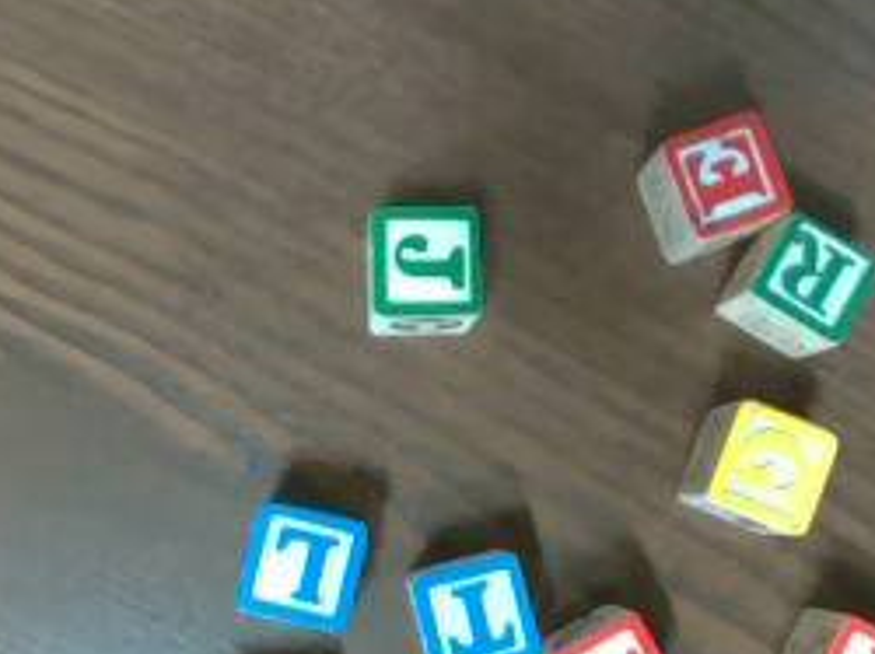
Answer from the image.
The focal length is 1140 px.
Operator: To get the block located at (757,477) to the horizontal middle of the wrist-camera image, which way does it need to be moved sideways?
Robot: left
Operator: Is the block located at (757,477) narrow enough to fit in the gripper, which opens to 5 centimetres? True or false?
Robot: true
